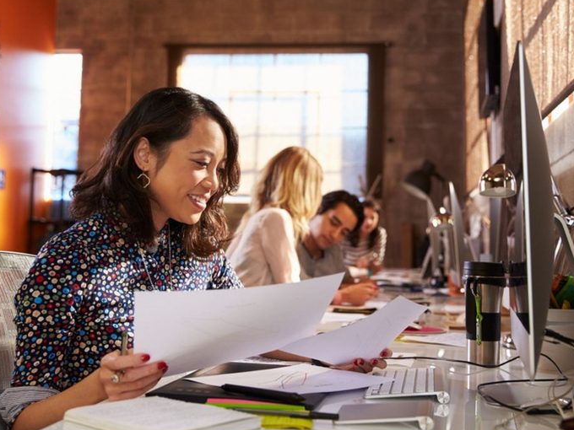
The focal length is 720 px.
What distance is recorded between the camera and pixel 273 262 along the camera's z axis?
9.26 feet

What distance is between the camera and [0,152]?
22.4ft

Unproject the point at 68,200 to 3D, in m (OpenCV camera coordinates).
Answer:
(-2.36, -0.16, 7.74)

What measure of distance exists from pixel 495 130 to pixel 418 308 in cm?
340

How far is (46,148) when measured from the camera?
787 cm

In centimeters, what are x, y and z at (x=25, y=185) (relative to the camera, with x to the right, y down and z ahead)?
(-271, -30, 745)

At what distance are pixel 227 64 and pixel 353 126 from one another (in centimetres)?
156

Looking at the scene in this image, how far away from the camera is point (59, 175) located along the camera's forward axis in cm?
781

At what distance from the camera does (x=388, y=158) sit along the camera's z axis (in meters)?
7.51

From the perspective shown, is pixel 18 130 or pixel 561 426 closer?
pixel 561 426

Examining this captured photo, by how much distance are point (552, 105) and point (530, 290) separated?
5.80 ft

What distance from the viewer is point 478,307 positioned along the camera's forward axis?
1216 mm

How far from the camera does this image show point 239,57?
7.84 metres

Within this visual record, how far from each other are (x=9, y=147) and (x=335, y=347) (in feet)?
21.5

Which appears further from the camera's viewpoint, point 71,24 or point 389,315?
point 71,24

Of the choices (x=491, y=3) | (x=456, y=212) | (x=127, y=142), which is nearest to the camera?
(x=127, y=142)

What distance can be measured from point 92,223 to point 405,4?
22.9 feet

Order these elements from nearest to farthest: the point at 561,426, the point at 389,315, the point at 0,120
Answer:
1. the point at 561,426
2. the point at 389,315
3. the point at 0,120

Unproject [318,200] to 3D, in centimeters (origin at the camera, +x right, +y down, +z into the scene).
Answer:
(14, -7, 318)

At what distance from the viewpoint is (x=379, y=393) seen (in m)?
0.93

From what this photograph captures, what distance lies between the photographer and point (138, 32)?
8112 millimetres

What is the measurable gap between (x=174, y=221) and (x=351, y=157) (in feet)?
20.1

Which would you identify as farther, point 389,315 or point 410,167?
point 410,167
